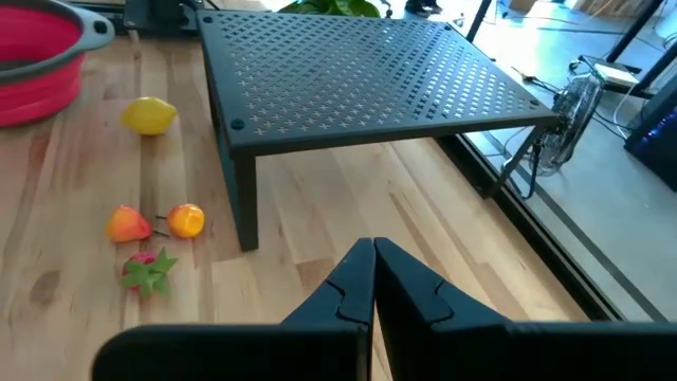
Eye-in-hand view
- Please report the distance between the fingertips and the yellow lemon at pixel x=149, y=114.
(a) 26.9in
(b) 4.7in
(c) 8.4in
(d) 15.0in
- d
